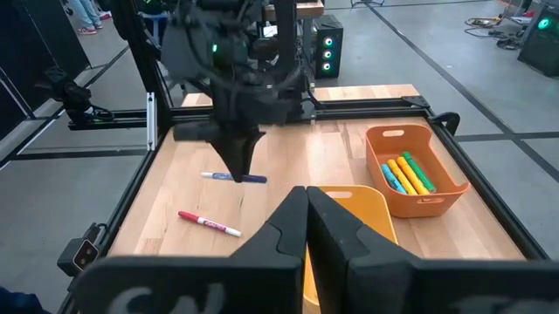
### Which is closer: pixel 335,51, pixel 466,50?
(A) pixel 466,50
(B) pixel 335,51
(B) pixel 335,51

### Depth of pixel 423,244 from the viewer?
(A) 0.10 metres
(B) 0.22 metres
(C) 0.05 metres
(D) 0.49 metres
(D) 0.49 metres

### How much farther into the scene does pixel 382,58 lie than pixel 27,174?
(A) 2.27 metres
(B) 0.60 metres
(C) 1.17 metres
(C) 1.17 metres

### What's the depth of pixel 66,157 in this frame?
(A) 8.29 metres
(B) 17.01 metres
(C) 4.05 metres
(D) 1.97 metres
(D) 1.97 metres

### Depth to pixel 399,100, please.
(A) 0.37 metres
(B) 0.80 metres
(B) 0.80 metres

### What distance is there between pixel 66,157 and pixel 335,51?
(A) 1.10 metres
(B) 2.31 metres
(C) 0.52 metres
(B) 2.31 metres

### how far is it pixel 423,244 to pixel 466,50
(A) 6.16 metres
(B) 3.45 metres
(B) 3.45 metres

